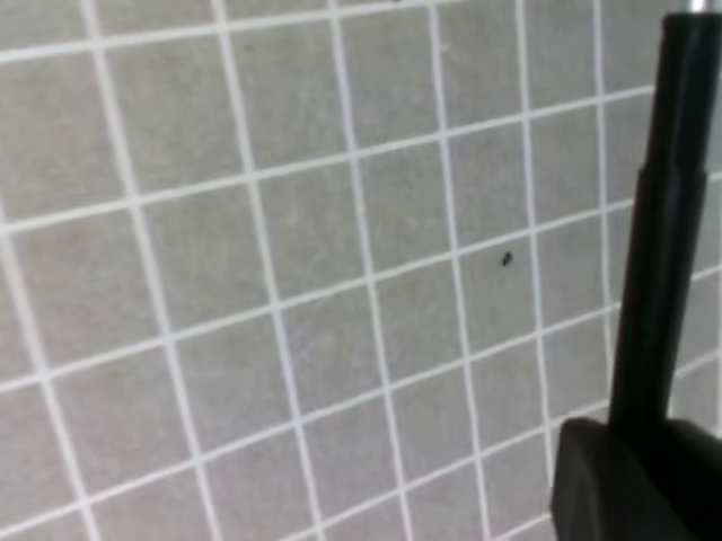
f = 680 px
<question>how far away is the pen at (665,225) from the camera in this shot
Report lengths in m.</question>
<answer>Around 0.091 m.</answer>
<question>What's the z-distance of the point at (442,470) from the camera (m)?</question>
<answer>The camera is 0.301 m from the point at (442,470).</answer>
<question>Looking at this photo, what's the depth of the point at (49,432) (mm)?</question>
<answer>226 mm.</answer>
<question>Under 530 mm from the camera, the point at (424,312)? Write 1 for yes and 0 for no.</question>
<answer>1</answer>
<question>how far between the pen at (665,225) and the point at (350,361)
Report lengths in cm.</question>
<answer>Around 18.5 cm, point to point.</answer>
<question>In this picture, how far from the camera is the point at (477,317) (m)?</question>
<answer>Somewhere near 0.291 m.</answer>
